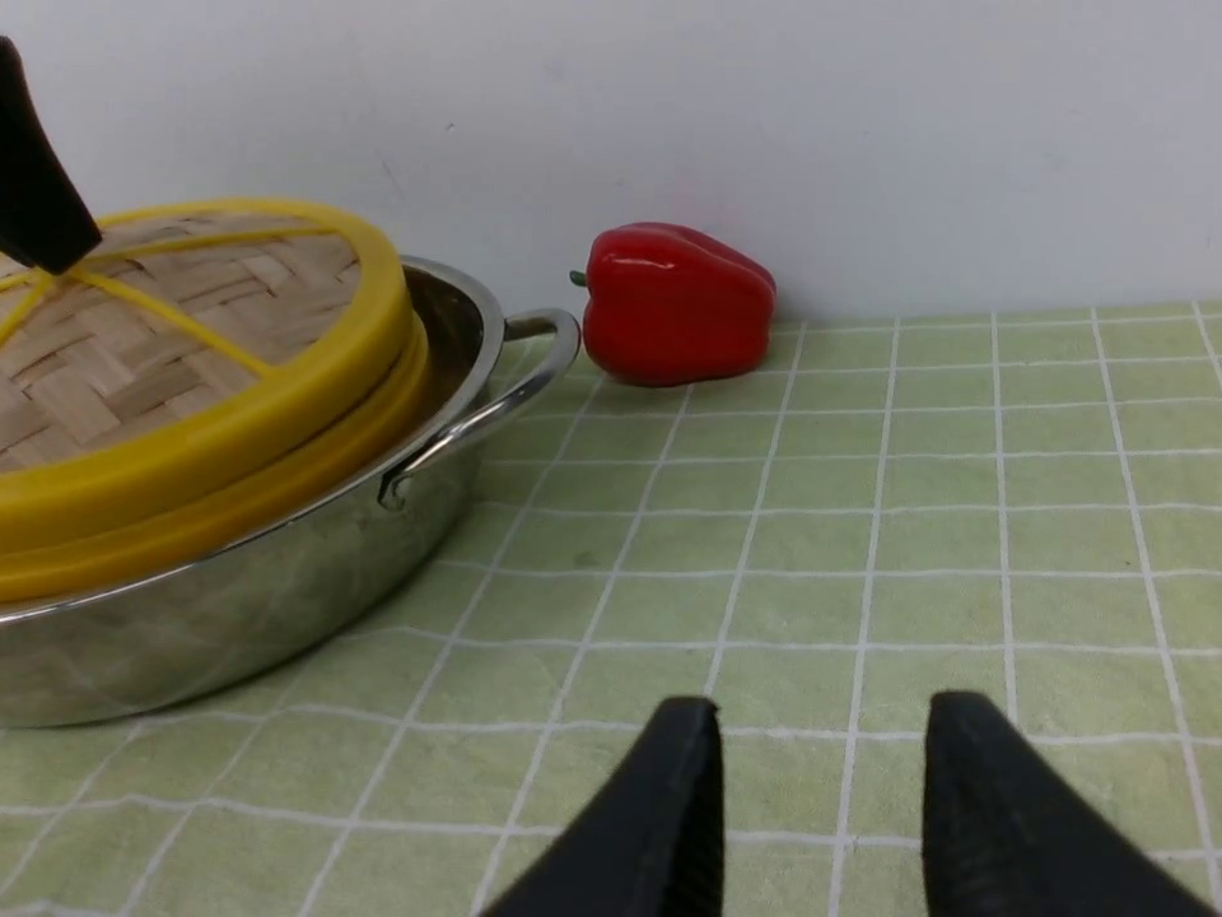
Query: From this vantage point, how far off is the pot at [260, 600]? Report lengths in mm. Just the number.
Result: 315
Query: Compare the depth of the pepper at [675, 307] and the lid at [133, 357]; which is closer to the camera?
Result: lid
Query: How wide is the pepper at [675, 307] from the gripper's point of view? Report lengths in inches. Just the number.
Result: 3.1
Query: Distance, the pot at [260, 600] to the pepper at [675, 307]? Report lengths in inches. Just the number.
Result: 7.9
